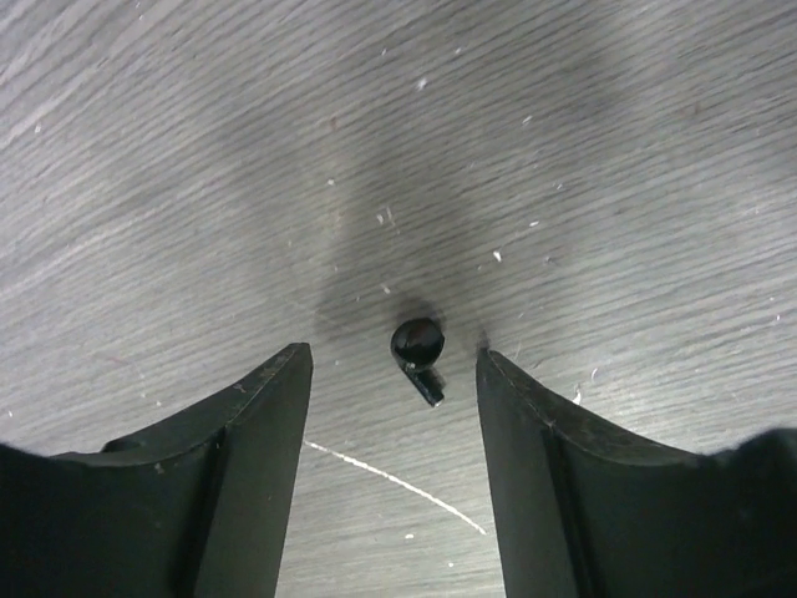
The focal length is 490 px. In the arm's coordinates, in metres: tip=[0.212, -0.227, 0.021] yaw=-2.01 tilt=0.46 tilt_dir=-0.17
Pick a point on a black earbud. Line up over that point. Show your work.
Black earbud: pixel (416, 343)
Spot straight below the gripper: (391, 354)
Gap right in the picture: about 0.008 m
Gap up in the picture: about 0.005 m
Picture right, in the arm's axes = (cos(yaw), sin(yaw)) = (cos(-2.01), sin(-2.01)) = (-0.425, -0.905)
Picture up, in the arm's axes = (-sin(yaw), cos(yaw)) = (0.905, -0.425)
Move = gap right * picture right + gap up * picture up = 0.008 * (-0.425, -0.905) + 0.005 * (0.905, -0.425) = (0.001, -0.009) m
Goal = tip + move = (0.212, -0.227) + (0.001, -0.009) = (0.213, -0.236) m
Distance to move = sqrt(0.001^2 + (-0.009)^2) = 0.009 m
Already lined up (within 0.02 m)? 0.009 < 0.02, so yes
